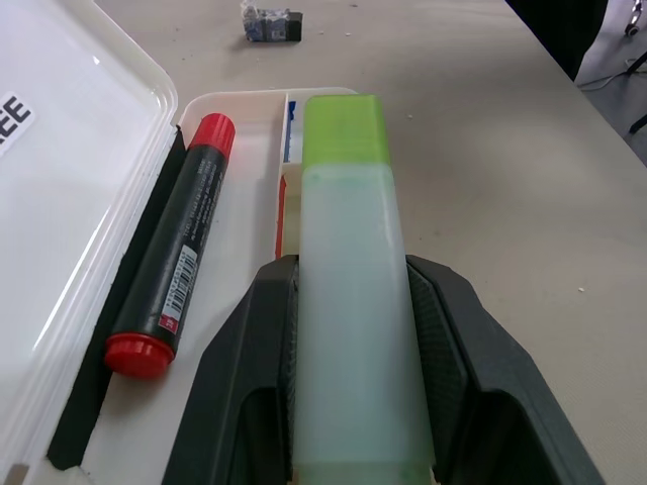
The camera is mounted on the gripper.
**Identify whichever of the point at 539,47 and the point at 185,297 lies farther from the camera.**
point at 539,47

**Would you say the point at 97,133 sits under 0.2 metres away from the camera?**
Yes

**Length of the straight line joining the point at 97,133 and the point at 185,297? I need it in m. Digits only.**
0.073

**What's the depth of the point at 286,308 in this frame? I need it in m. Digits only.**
0.073

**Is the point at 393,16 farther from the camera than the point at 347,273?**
Yes

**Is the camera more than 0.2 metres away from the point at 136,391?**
No

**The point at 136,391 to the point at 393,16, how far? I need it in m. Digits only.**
0.316

